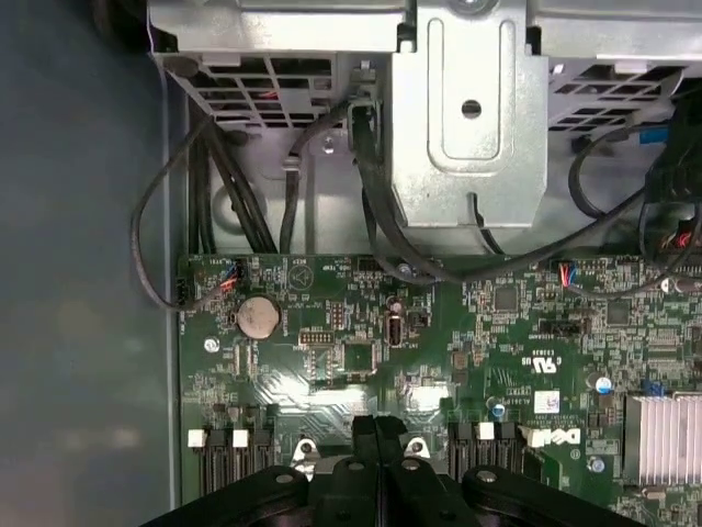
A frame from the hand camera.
What's the z-distance of point (x=674, y=495) from the camera? Measure in mm. A rough figure will do. Say it as you would aloud. -> two hundred twenty-four millimetres
From the camera's point of view, is point (x=646, y=334) or point (x=551, y=54) farther away? -> point (x=646, y=334)
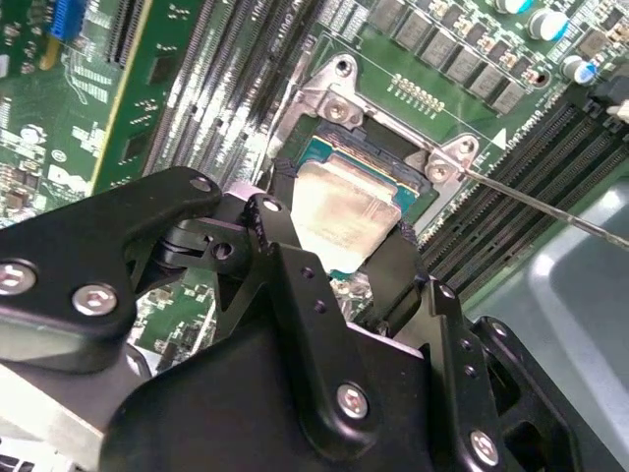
What's the z-distance of point (x=603, y=111) from the camera? Measure in mm. A rough figure will do. Say it as you would aloud. -> one hundred thirty millimetres
From the camera's point of view, is point (x=543, y=374) or point (x=553, y=44) farther away? -> point (x=553, y=44)
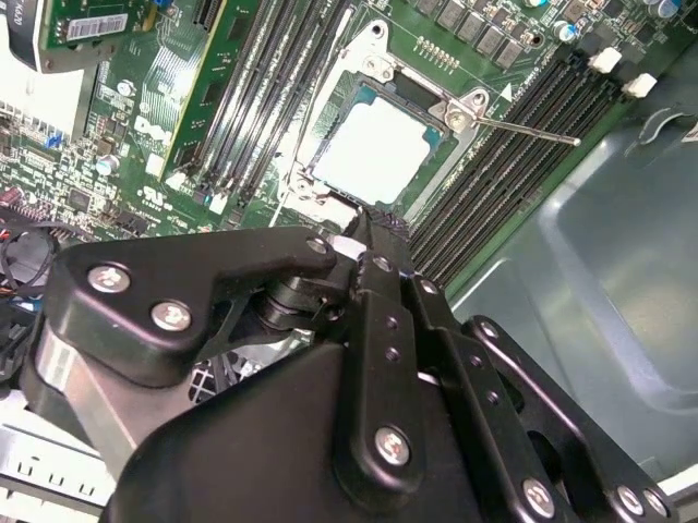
What's the z-distance of point (x=675, y=307) from the camera? Measure in mm. A rough figure will do. Say it as you would aloud. -> one hundred forty-two millimetres
From the camera's point of view, is point (x=253, y=335) or point (x=371, y=48) farther away? -> point (x=371, y=48)
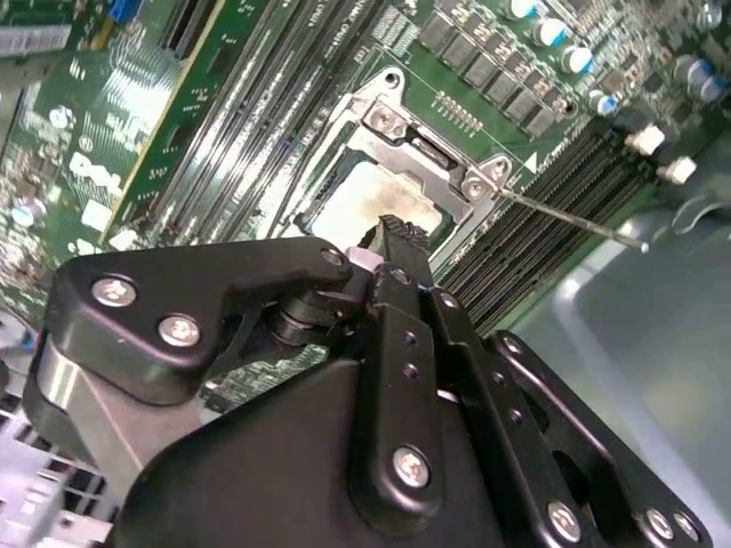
What's the z-distance of point (x=562, y=270) from the camera? Measure in mm. A rough figure will do. Say it as you would aloud. -> two hundred nine millimetres
From the camera's point of view, is point (x=388, y=504) or point (x=681, y=275) farther away? -> point (x=681, y=275)
